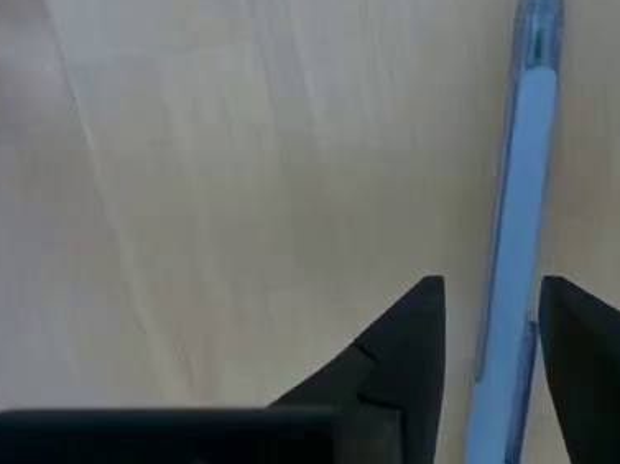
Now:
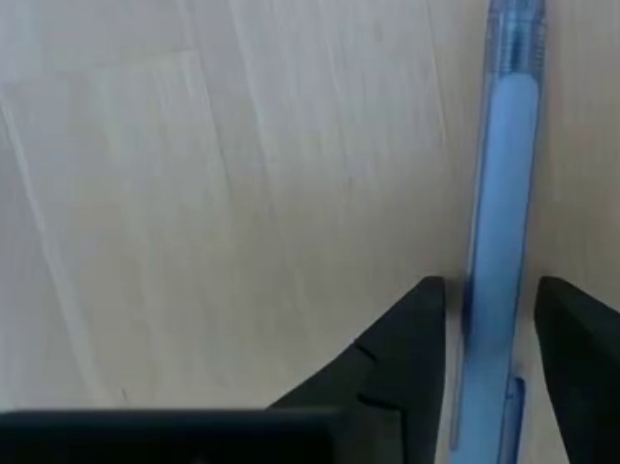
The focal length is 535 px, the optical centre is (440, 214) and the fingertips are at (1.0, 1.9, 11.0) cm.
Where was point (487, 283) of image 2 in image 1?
[509, 248]
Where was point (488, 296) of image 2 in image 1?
[510, 256]
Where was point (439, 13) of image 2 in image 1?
[473, 14]
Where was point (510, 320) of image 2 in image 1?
[528, 276]
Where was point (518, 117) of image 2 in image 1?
[540, 106]
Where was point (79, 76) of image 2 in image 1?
[145, 61]
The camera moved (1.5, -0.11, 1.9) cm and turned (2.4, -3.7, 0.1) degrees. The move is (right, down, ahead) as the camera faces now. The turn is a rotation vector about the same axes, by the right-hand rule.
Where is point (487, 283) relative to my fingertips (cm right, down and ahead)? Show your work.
Same point in image 1: (509, 248)
Lens distortion: small
With the camera's turn undone = (509, 248) rotated by (-2.4, 3.7, -0.1) degrees = (545, 271)
Shift in x = 545 - 487 = 58 px
Pixels from centre = 545 - 440 = 105 px
Depth = (focal length * move right - pixels from centre * move ahead) / shift = (535 * 1.5 - 105 * 1.9) / 58 = (802.5 - 199.5) / 58 = 603 / 58 = 10.4 cm
Right of the camera = (x - centre x) * depth / focal length = (487 - 440) * 10.4 / 535 = 0.9 cm
Down from the camera = (y - centre y) * depth / focal length = (283 - 214) * 10.4 / 535 = 1.3 cm
From the fingertips = (right, down, depth) - fingertips = (0.9, 1.3, 10.4) - (1.0, 1.9, 11.0) = (-0.1, -0.6, -0.6) cm
Between the fingers? yes
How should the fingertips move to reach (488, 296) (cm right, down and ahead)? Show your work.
Same point in image 1: (510, 256)
Lens distortion: small
With the camera's turn undone = (510, 256) rotated by (-2.4, 3.7, -0.1) degrees = (546, 279)
Shift in x = 546 - 488 = 58 px
Pixels from centre = 546 - 440 = 106 px
Depth = (focal length * move right - pixels from centre * move ahead) / shift = (535 * 1.5 - 106 * 1.9) / 58 = (802.5 - 201.4) / 58 = 601.1 / 58 = 10.4 cm
Right of the camera = (x - centre x) * depth / focal length = (488 - 440) * 10.4 / 535 = 0.9 cm
Down from the camera = (y - centre y) * depth / focal length = (296 - 214) * 10.4 / 535 = 1.6 cm
From the fingertips = (right, down, depth) - fingertips = (0.9, 1.6, 10.4) - (1.0, 1.9, 11.0) = (-0.1, -0.3, -0.6) cm
Between the fingers? yes
